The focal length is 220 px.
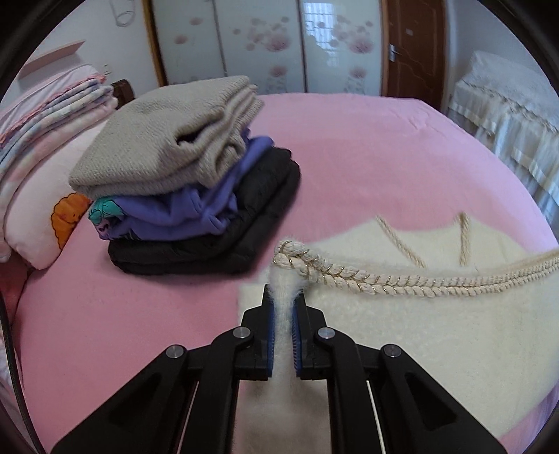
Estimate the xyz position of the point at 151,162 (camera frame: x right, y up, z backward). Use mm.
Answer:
(-128, 75, -180)

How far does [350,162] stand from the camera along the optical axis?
0.46m

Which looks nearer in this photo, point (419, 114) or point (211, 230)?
point (211, 230)

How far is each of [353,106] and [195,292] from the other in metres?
1.00

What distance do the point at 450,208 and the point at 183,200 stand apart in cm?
45.9

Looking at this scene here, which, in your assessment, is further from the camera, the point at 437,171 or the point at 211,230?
the point at 437,171

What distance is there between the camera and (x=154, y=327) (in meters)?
0.24

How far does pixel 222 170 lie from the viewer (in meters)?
0.24

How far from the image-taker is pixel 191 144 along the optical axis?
18.0 centimetres

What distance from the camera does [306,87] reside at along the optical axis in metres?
1.56

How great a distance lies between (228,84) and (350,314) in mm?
351

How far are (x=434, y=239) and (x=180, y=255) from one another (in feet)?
1.23

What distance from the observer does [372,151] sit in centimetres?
49.3

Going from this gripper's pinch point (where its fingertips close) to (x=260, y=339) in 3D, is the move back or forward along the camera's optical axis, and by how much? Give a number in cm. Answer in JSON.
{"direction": "back", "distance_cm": 5.6}

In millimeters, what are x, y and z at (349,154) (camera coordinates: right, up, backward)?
(176, 204, -486)

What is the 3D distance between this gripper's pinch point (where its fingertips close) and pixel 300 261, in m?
0.02

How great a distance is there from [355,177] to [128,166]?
40.2cm

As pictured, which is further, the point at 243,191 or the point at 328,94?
the point at 328,94

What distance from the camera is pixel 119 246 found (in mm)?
272

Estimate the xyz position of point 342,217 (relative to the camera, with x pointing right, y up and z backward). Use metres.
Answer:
(0.106, 0.032, -0.343)

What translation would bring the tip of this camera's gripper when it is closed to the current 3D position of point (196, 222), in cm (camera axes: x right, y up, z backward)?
(-8.9, 5.0, -9.1)

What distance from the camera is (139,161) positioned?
0.18m

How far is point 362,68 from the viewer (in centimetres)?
133.3

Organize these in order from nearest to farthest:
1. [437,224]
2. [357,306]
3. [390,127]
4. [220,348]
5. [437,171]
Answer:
[220,348] → [357,306] → [437,224] → [437,171] → [390,127]

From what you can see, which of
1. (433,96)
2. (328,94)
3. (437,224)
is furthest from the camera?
(433,96)

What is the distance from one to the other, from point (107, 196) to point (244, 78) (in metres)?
0.30

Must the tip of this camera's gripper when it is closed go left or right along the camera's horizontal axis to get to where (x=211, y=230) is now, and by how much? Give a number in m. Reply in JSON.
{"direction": "left", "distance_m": 0.074}
